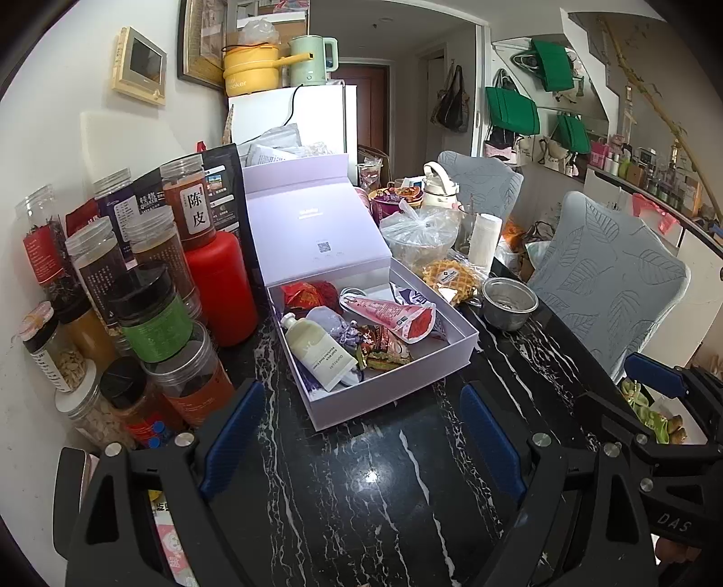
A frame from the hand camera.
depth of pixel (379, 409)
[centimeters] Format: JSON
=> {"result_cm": 31}
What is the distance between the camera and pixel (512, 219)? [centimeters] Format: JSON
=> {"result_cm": 205}
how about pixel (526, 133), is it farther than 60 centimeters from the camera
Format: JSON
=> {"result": true}
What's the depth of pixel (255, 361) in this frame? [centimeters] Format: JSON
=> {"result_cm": 36}
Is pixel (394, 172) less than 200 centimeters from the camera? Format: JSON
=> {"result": false}
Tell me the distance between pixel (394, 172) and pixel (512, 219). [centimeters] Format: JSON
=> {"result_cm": 208}
